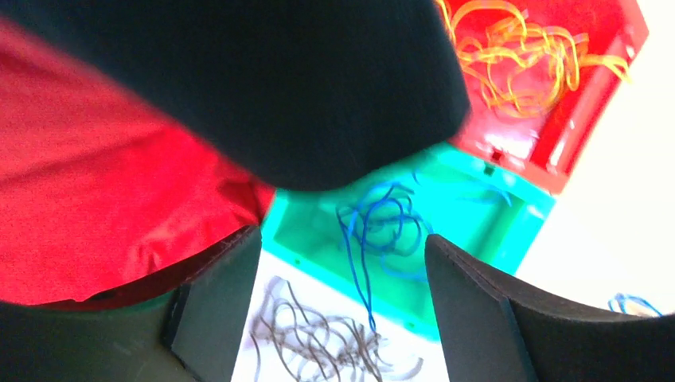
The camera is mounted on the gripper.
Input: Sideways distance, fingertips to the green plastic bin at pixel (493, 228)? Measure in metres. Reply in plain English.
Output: 0.117 m to the right, more or less.
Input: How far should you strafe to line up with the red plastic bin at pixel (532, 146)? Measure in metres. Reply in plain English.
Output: Estimate: 0.145 m to the right.
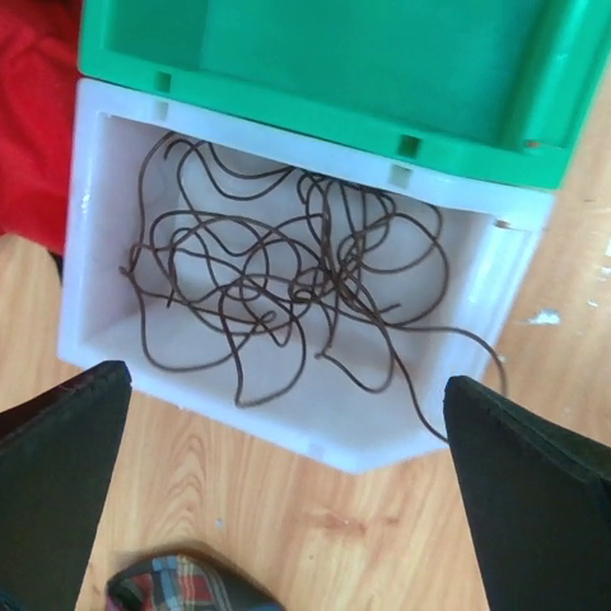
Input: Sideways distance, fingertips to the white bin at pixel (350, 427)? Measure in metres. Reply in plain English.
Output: 0.027 m to the right, more or less.
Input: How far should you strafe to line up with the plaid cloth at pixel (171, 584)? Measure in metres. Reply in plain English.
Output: Estimate: 0.076 m to the left.
